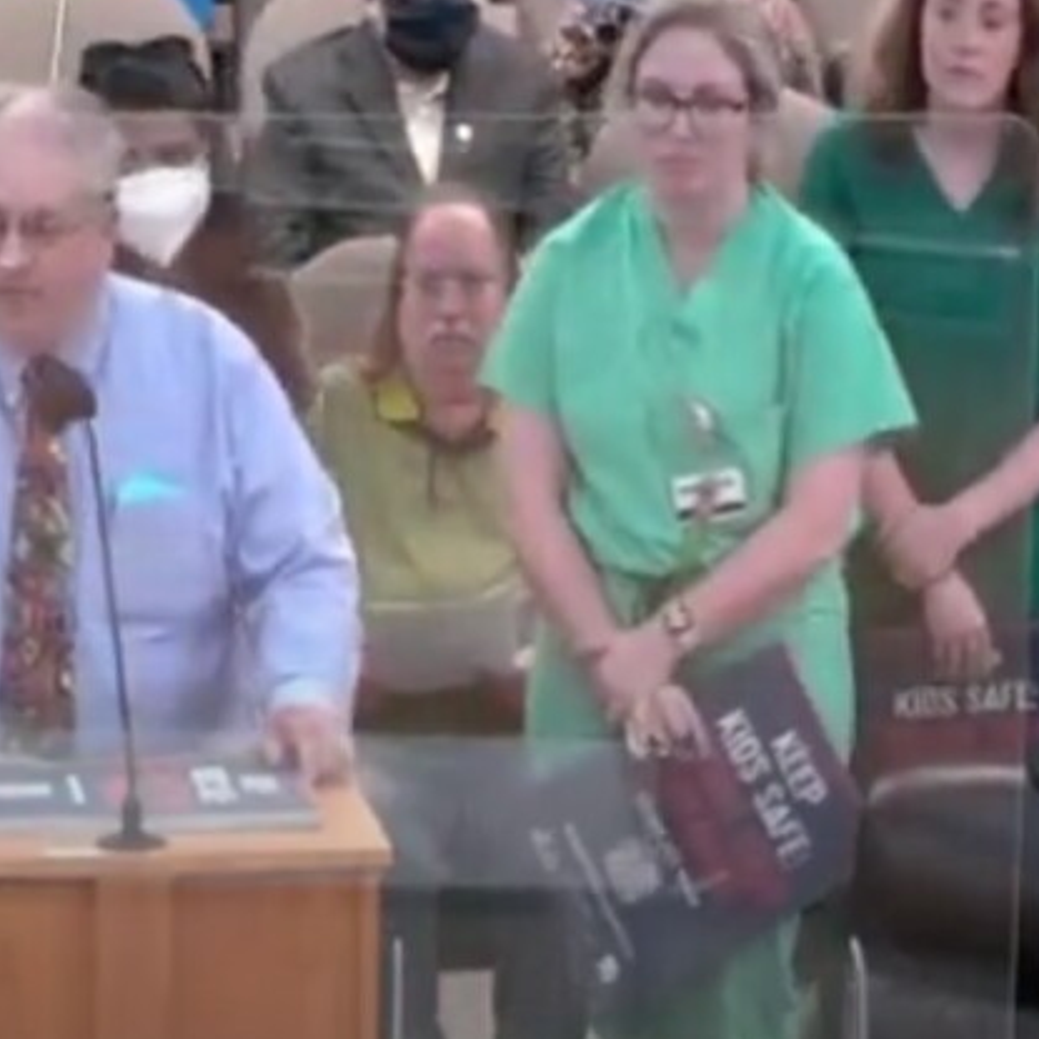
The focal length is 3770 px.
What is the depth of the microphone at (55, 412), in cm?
295.9
